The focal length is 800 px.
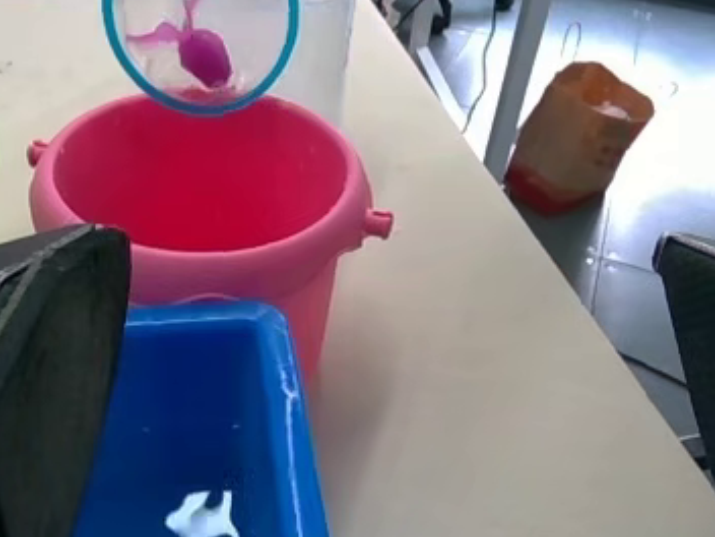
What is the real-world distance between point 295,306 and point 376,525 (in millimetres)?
74

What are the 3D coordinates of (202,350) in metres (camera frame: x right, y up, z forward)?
(-0.042, -0.022, 0.214)

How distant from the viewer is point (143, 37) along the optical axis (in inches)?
10.03

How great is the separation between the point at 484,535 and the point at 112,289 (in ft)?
0.62

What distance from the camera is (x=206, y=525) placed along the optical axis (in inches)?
9.02

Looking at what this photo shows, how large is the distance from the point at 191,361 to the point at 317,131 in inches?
3.74

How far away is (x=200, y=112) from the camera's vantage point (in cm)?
26.7

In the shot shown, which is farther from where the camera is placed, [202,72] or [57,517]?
[202,72]

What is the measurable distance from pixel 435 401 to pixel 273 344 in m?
0.11

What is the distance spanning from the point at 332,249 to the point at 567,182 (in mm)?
1370

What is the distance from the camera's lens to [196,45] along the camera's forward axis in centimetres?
25.9

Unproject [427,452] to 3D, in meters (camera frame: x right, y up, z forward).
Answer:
(0.024, -0.064, 0.277)

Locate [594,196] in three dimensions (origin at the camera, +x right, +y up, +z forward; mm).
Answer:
(473, 144, 1601)

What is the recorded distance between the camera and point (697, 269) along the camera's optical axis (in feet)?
0.30

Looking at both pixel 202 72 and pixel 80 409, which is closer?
pixel 80 409

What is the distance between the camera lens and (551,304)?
347 mm

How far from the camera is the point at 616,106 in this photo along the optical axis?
4.899 feet

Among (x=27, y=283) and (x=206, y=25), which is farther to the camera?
(x=206, y=25)

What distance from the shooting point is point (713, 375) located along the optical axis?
0.286ft

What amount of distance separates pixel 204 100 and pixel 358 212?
6.8cm

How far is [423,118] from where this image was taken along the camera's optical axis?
459mm
